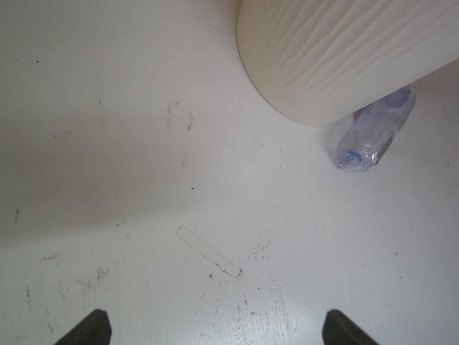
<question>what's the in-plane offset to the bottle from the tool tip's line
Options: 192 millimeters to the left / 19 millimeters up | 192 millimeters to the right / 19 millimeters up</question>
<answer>192 millimeters to the right / 19 millimeters up</answer>
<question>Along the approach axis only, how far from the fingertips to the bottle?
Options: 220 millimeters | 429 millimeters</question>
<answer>220 millimeters</answer>
